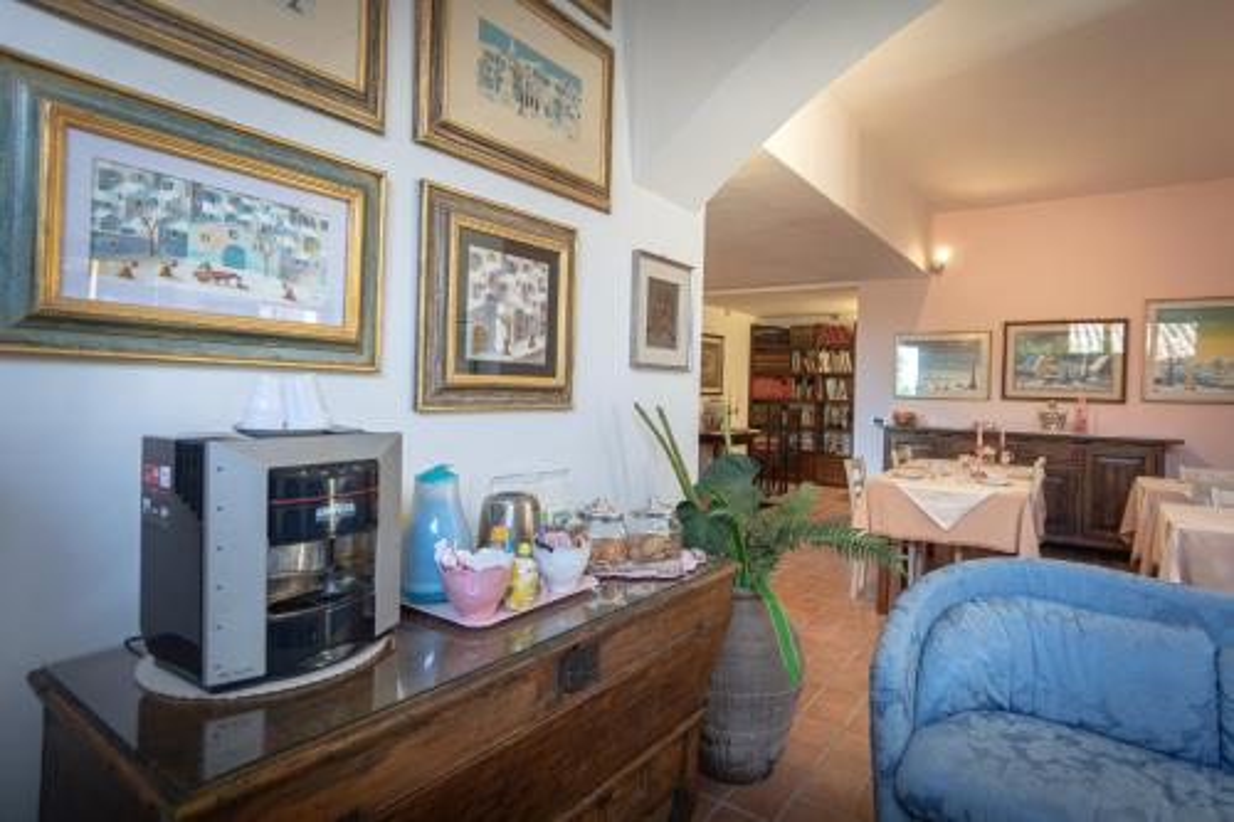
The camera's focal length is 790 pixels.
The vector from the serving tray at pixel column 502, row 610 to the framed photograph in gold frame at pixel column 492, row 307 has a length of 0.6 m.
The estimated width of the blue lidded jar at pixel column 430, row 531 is 0.1 m.
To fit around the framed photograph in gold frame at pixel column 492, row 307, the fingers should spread 0.3 m.
